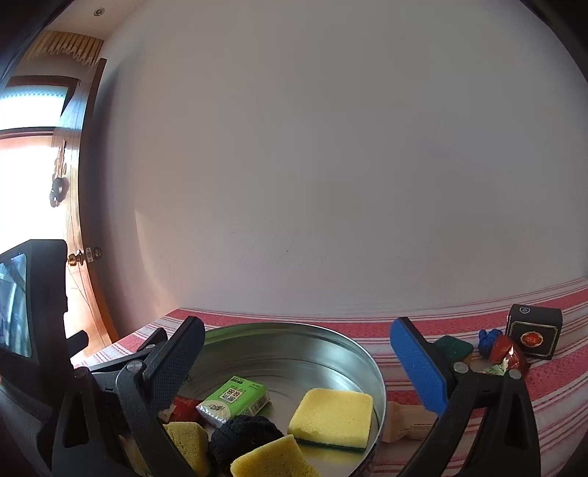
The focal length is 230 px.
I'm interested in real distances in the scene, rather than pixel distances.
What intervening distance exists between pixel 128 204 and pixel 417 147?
2.621ft

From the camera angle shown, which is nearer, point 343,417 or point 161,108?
point 343,417

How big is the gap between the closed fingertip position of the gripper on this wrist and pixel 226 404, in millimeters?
124

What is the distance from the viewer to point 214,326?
43.9 cm

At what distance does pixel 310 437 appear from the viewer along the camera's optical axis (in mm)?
128

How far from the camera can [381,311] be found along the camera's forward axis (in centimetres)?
40.3

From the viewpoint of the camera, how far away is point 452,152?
0.301 m

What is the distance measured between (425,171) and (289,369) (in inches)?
14.86

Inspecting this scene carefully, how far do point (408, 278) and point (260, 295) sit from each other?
30.4cm

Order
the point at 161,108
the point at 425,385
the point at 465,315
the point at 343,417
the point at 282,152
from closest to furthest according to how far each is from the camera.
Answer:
the point at 425,385 → the point at 343,417 → the point at 465,315 → the point at 282,152 → the point at 161,108

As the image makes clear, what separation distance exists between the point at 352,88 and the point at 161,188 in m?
0.520

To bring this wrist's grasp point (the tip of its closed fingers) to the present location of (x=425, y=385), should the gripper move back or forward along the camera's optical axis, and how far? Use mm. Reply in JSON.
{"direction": "back", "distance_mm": 63}

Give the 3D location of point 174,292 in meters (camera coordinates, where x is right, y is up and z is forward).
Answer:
(-0.346, -0.114, 0.571)

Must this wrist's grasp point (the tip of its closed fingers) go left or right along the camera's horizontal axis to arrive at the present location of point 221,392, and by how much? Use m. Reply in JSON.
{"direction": "left", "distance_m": 0.073}

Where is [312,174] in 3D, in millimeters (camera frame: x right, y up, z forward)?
(29, 140, 392)

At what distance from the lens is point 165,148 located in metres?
0.489

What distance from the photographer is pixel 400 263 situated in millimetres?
374

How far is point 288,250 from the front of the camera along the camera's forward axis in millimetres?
436

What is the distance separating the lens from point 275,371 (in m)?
0.268

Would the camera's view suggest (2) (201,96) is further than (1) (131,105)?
No

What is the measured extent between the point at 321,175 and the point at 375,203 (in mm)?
107

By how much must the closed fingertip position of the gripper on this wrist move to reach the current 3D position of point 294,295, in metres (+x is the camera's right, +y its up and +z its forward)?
(-0.004, -0.051, 0.324)

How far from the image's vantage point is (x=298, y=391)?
0.748ft

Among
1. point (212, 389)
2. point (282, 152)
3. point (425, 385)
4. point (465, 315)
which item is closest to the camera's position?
point (425, 385)

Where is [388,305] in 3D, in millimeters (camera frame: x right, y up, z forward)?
(175, -101, 396)

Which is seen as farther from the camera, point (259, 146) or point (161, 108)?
point (161, 108)

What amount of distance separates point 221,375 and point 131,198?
2.053 ft
